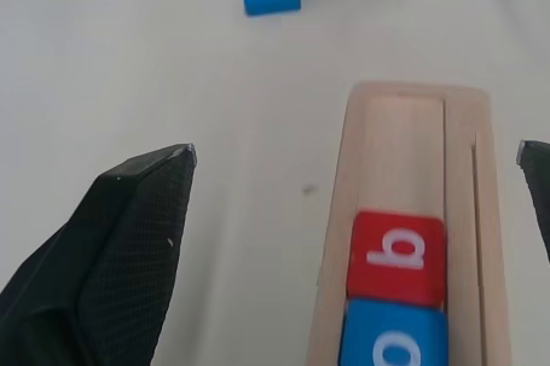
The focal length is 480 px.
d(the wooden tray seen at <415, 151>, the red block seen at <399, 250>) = 4.2 cm.
